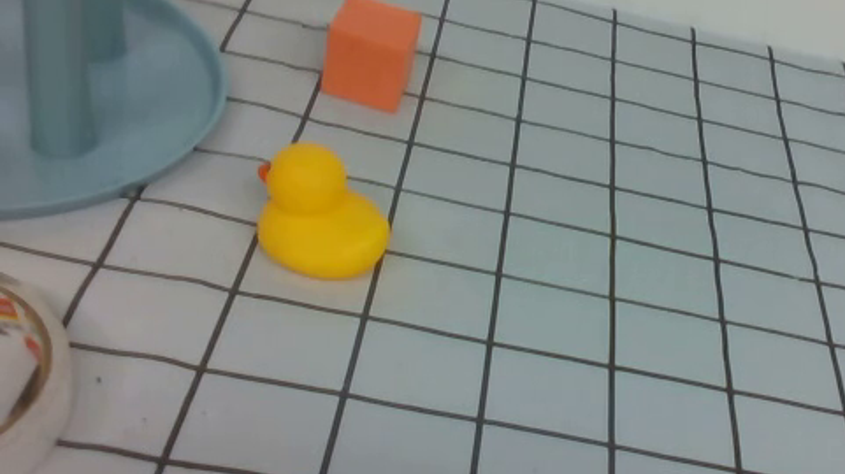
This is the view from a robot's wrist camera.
I'm wondering whether the duck is less wide than 30 mm. (yes/no) No
Let me know the depth of the duck. Roughly is fine. Roughly 400 mm from the viewpoint.
